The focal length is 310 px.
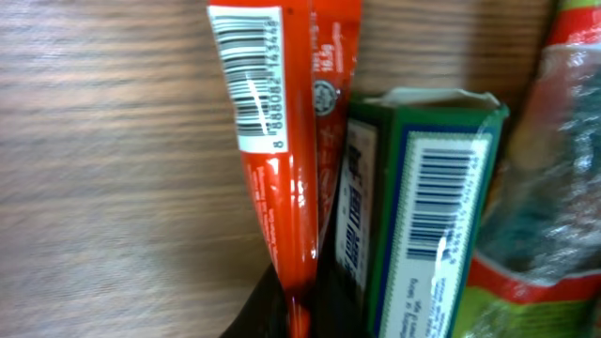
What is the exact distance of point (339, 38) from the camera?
6.8 centimetres

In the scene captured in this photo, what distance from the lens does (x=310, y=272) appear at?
0.241 feet

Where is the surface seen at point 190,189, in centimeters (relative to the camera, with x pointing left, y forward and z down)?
(3.1, 8.5, 0.5)

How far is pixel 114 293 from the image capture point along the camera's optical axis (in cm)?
8.9

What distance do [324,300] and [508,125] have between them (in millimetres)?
79

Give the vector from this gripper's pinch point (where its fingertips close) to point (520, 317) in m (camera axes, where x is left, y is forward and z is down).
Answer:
(-0.070, 0.000, 0.013)

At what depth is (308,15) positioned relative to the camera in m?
0.064

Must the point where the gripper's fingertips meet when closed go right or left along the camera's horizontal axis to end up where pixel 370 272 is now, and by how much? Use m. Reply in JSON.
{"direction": "right", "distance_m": 0.017}

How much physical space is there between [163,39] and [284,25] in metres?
0.032

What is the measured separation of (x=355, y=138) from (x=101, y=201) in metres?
0.069

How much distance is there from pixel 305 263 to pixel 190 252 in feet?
0.127

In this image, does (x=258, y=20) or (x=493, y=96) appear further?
(x=493, y=96)

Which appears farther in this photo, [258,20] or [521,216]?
[521,216]

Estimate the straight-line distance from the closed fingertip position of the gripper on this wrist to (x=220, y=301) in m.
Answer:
0.027

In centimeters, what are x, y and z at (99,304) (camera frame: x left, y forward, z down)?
(6.0, 9.0, 4.0)

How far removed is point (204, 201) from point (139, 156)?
21 millimetres

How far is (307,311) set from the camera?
0.075m

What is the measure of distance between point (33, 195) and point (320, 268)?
0.078 metres

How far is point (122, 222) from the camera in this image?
84 millimetres

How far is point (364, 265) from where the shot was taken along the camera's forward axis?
0.071m

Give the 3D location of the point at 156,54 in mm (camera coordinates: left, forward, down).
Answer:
(36, 75, -28)

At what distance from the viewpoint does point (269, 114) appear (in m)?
0.066

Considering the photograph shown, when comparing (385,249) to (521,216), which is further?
(521,216)

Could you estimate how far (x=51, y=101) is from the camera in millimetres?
73
